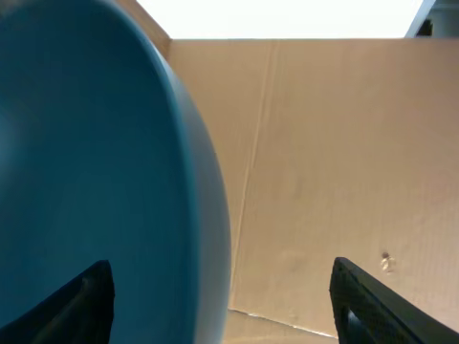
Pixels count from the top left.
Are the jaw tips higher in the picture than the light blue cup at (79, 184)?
no
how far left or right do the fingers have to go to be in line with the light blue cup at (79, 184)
left: 8.4 cm
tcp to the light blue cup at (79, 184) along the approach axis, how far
8.7 cm
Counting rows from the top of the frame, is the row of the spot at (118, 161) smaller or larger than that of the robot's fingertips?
smaller
